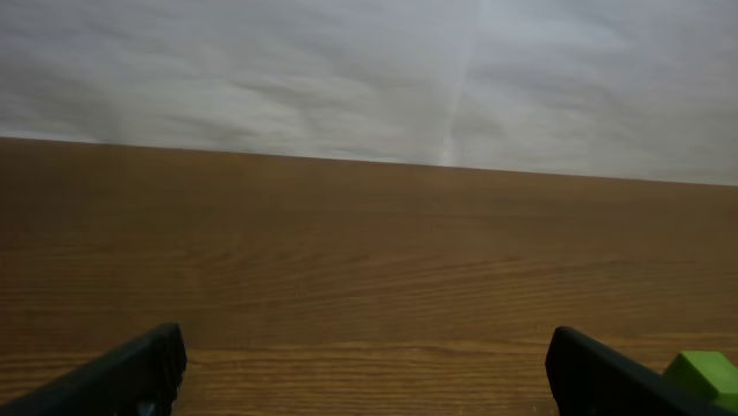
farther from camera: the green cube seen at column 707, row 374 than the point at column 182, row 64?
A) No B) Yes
A
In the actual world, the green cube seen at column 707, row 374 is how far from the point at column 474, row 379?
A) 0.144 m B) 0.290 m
A
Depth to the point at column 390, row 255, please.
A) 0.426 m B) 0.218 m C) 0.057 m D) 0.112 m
A
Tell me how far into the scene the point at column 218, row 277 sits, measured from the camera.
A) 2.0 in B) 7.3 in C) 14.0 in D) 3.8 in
C
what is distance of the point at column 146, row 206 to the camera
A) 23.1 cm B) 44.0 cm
B
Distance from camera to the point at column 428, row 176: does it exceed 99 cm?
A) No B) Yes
A
